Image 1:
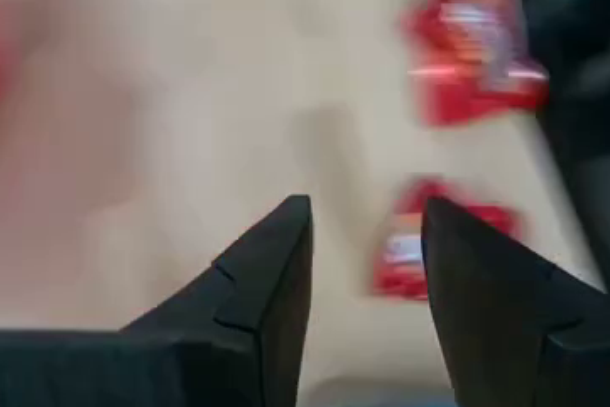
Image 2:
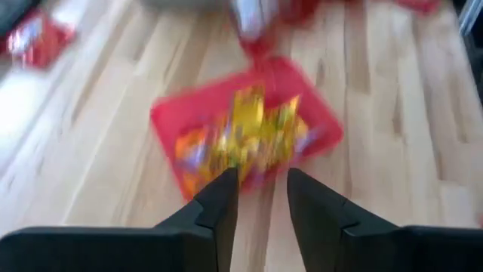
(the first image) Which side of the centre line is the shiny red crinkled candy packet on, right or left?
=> Right
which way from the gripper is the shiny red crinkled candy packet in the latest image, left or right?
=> Left
